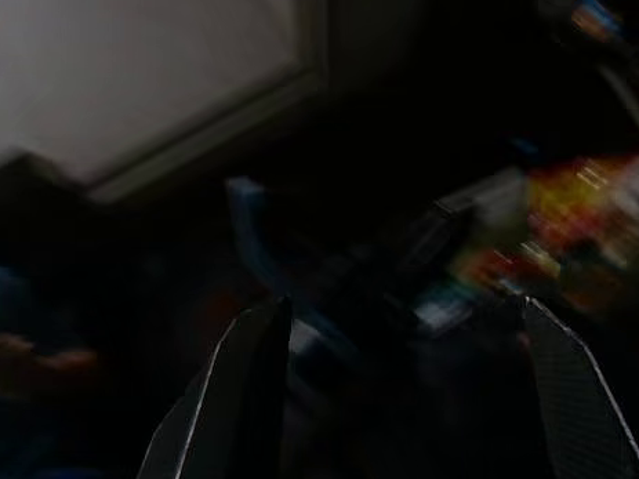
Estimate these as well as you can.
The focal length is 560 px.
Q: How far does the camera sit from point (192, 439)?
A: It's about 2.8 in away.
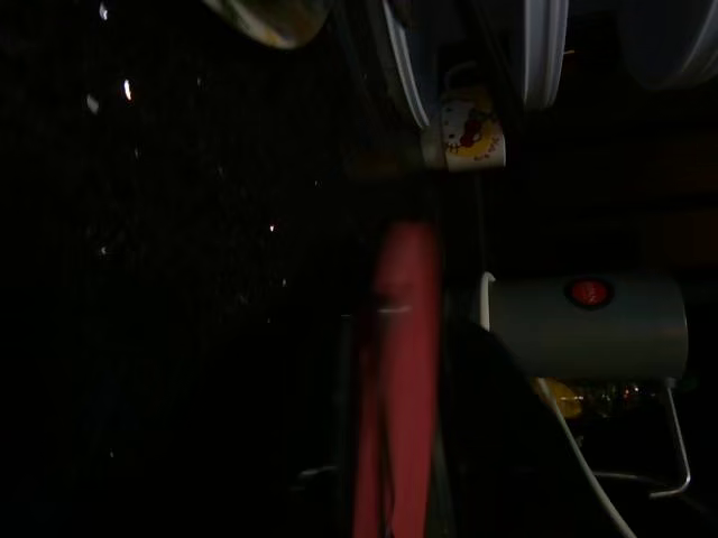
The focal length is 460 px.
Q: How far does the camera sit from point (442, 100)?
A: It's about 18.1 in away.
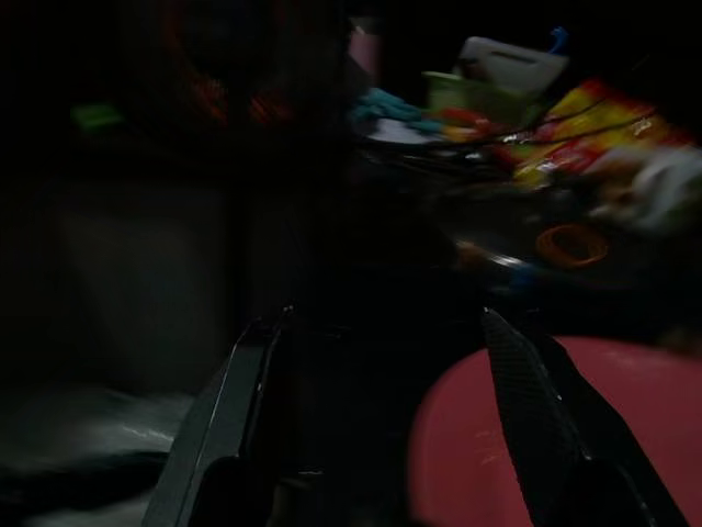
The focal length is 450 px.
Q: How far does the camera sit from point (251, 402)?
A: It's about 2.9 in away.
